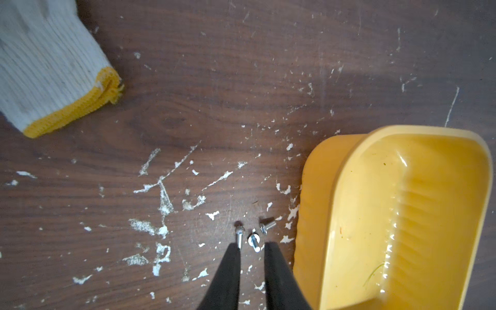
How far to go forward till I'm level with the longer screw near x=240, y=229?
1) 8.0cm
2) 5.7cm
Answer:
2) 5.7cm
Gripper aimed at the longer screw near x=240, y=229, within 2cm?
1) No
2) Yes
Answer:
1) No
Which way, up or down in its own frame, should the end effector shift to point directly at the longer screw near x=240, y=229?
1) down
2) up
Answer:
1) down
